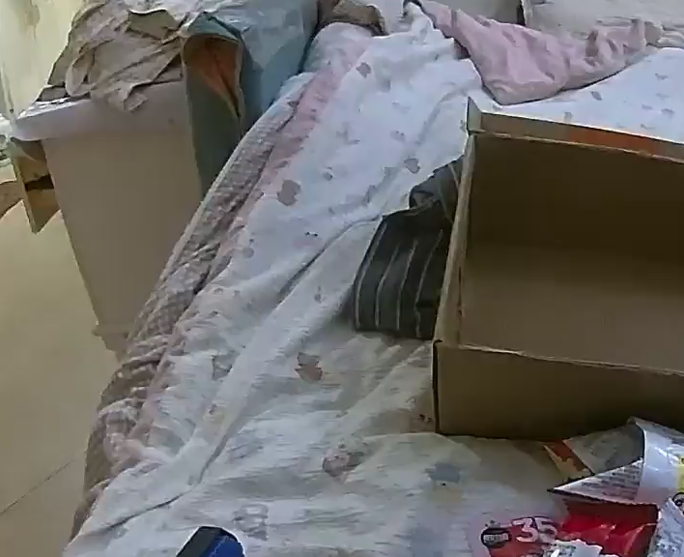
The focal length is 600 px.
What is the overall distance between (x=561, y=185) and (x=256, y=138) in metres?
0.323

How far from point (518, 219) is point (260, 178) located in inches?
9.91

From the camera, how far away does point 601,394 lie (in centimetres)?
28.5

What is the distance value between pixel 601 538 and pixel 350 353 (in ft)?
0.798

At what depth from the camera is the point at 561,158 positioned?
39.1 centimetres

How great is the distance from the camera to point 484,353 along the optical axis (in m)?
0.283

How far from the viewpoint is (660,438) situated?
0.247 metres

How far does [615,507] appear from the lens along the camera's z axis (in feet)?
0.735

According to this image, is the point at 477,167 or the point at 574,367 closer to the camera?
the point at 574,367

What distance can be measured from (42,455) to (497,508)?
1.041m

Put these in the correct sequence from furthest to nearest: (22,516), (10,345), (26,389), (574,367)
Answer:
(10,345), (26,389), (22,516), (574,367)

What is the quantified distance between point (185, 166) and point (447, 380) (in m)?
0.666

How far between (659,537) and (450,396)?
5.72 inches

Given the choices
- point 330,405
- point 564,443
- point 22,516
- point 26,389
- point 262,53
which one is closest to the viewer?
point 564,443

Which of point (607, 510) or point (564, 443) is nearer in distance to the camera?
point (607, 510)

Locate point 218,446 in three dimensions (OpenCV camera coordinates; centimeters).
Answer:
(-8.4, 10.5, 37.5)

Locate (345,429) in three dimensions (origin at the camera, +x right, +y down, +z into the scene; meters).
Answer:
(0.001, 0.090, 0.352)

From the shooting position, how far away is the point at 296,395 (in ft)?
1.300

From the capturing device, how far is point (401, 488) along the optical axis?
304mm

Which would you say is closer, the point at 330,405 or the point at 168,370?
the point at 330,405

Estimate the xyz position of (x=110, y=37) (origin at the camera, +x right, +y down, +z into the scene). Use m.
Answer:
(-0.380, -0.379, 0.836)

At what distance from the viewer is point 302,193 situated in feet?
1.805

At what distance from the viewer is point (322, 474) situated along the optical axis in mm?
327
